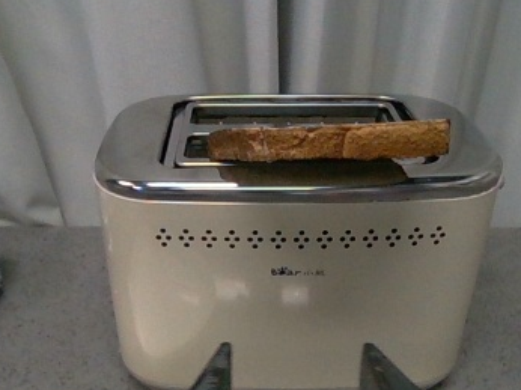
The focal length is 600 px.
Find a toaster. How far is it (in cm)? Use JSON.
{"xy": [295, 262], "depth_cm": 35.6}
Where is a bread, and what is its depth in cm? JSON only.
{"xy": [389, 140], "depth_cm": 28.1}
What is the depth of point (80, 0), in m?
0.523
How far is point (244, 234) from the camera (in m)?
0.346
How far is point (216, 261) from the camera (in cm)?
35.8
